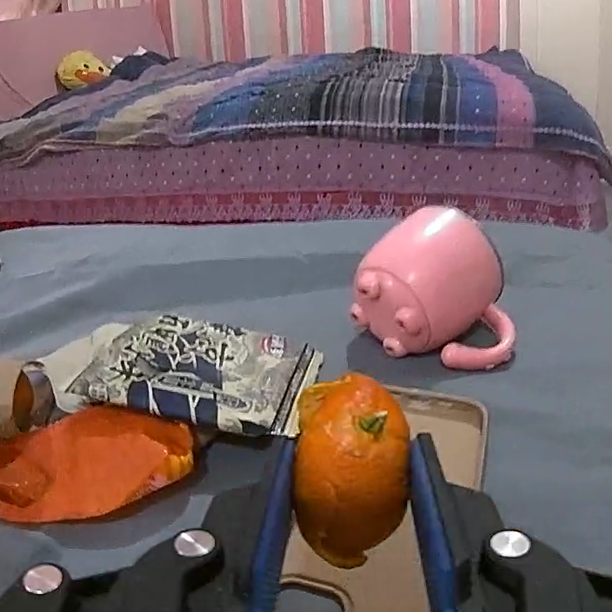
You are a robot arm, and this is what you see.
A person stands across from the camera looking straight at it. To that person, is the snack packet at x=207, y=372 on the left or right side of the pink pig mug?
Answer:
right
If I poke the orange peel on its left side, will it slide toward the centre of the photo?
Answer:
yes
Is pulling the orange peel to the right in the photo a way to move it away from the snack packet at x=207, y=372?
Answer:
no
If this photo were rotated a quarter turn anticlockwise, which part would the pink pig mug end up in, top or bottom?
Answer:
top
